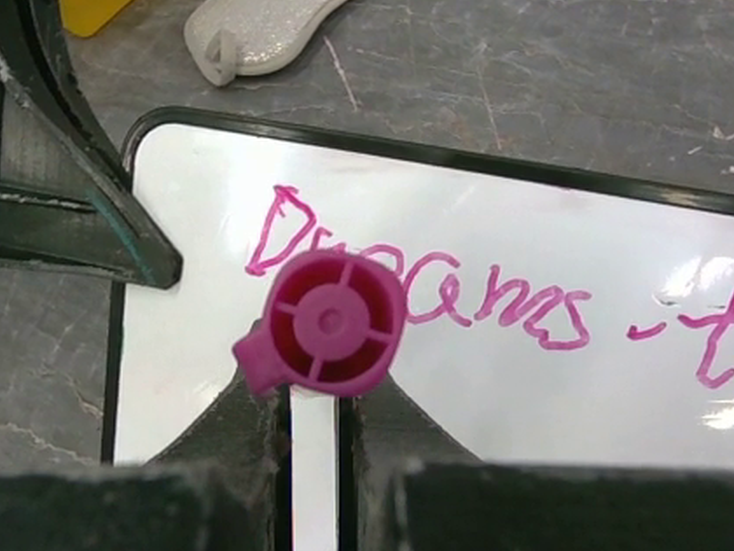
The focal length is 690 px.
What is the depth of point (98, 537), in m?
0.036
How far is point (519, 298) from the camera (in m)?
0.204
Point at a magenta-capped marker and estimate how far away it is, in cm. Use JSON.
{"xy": [327, 331], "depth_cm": 8.0}
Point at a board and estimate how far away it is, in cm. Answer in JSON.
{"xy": [603, 319], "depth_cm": 19.8}
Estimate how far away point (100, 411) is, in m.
0.350
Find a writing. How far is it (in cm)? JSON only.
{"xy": [549, 313], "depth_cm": 20.2}
